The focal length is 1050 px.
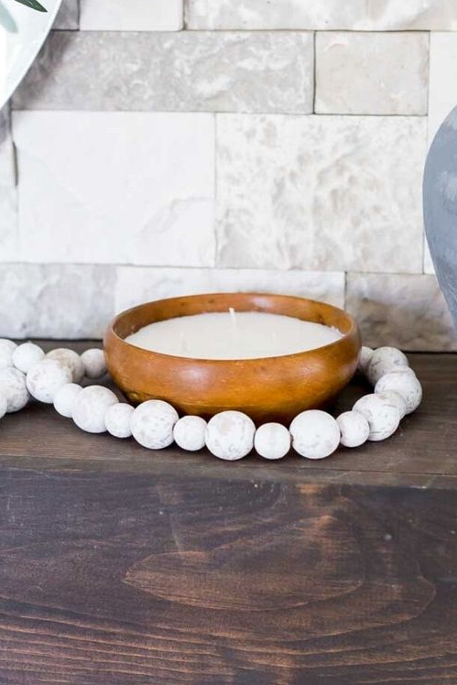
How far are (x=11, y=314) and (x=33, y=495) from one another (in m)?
0.32

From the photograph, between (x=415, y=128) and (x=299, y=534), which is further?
(x=415, y=128)

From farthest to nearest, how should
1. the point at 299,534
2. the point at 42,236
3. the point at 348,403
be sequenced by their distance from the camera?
the point at 42,236, the point at 348,403, the point at 299,534

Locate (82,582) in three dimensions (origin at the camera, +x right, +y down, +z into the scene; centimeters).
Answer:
(-9, 16, 70)

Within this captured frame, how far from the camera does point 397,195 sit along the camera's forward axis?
2.95 ft

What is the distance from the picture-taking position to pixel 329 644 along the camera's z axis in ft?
2.24

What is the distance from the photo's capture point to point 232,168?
91 centimetres

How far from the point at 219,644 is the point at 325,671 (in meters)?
0.07

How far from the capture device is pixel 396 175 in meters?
0.89

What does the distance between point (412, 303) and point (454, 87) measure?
0.19m

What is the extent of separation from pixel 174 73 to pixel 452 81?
9.3 inches

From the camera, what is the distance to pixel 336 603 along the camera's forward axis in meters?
0.67

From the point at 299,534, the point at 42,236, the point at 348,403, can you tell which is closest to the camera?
the point at 299,534

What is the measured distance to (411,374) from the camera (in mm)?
772

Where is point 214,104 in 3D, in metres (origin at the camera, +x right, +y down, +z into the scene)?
(-0.01, -0.20, 0.90)

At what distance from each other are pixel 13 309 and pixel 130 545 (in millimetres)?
355

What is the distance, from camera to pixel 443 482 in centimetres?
65

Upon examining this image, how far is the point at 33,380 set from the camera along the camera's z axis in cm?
79

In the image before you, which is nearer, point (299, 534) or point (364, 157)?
point (299, 534)

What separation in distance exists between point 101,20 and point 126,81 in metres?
0.05

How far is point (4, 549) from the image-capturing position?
0.70 metres

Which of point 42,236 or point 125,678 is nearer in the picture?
point 125,678

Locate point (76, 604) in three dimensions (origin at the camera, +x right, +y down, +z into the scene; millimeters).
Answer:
(-99, 172, 701)
